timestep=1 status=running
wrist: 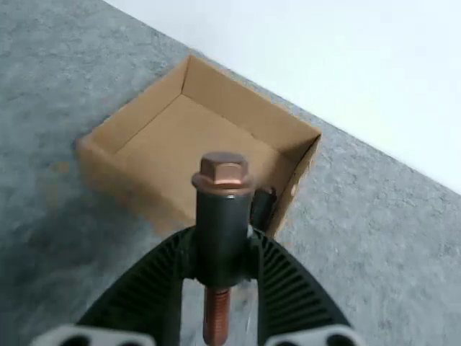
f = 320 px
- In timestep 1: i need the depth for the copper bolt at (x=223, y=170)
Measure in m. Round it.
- Roughly 0.10 m from the viewpoint.
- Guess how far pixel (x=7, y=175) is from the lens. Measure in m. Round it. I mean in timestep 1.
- Looks like 0.25 m.
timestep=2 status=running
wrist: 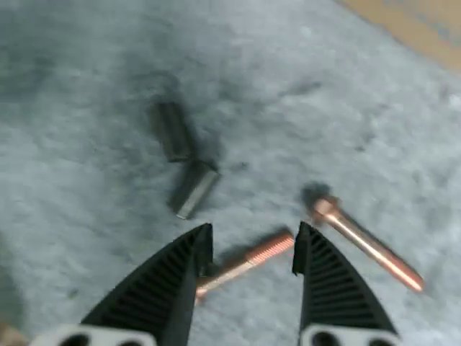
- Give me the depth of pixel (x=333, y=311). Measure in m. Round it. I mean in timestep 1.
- Approximately 0.08 m.
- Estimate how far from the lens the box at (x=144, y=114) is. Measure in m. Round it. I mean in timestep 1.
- Approximately 0.30 m.
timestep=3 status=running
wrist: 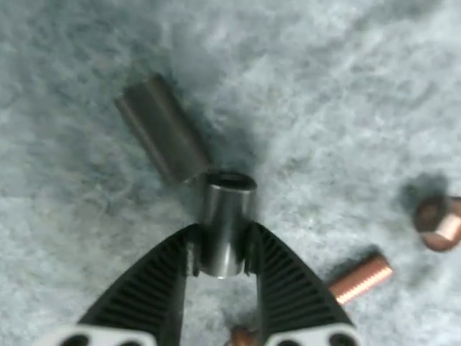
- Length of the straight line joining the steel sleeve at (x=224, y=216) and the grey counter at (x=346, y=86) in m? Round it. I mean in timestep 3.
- Close to 0.06 m.
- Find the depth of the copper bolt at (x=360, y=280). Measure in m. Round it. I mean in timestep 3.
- 0.12 m or so.
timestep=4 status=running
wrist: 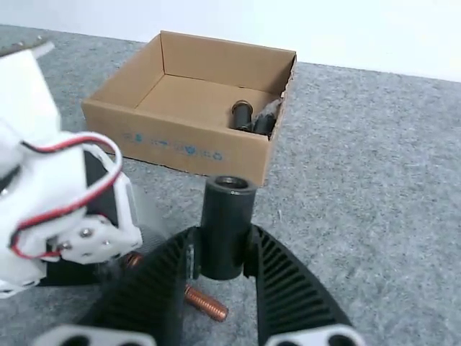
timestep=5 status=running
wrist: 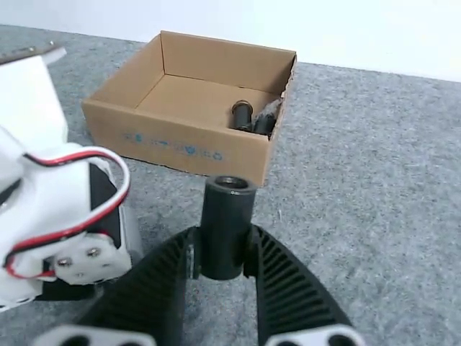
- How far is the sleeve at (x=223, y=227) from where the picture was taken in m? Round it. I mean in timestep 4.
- 0.12 m.
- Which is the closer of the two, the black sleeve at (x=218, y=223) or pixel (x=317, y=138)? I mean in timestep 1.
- I'd say the black sleeve at (x=218, y=223).
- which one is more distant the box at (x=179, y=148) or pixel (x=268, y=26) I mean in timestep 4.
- Pixel (x=268, y=26), it's more distant.
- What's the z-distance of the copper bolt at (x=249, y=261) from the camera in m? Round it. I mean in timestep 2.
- I'd estimate 0.19 m.
